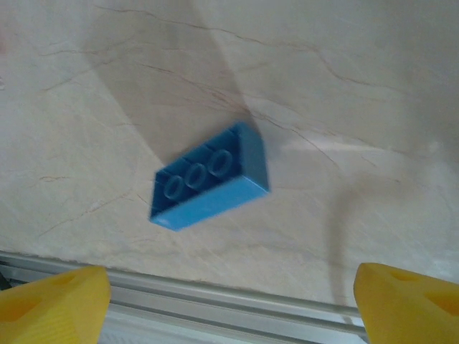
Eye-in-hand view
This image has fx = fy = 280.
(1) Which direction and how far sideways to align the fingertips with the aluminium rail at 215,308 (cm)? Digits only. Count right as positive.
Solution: -1.1
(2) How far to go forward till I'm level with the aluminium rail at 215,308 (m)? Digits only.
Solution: 0.090
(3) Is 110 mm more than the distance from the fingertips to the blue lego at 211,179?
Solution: Yes
